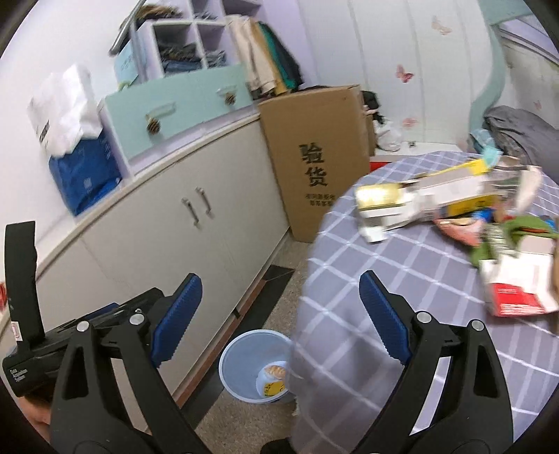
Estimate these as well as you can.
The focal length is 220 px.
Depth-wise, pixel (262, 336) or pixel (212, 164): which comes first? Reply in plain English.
Pixel (262, 336) is closer.
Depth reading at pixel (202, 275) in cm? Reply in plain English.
It's roughly 74.8 cm from the lens.
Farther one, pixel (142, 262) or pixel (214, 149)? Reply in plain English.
Pixel (214, 149) sits farther back.
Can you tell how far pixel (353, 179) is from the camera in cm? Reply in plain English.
94.2 cm or so.
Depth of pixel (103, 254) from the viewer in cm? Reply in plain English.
42.0 cm from the camera.
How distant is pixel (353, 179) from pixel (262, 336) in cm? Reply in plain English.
Roughly 75.3 cm.
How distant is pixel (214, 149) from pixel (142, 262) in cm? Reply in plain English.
I get 47.7 cm.
